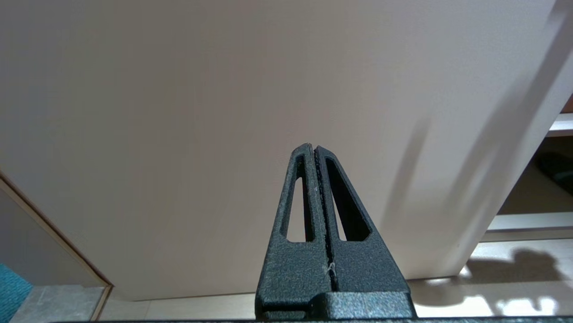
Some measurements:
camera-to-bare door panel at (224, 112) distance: 44.4 cm
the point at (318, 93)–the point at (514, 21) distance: 26.6 cm
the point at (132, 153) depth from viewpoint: 48.7 cm
